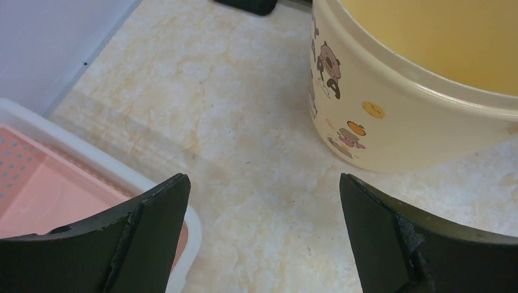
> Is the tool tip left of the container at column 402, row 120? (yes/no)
Yes.
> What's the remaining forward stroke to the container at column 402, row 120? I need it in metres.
0.045 m.
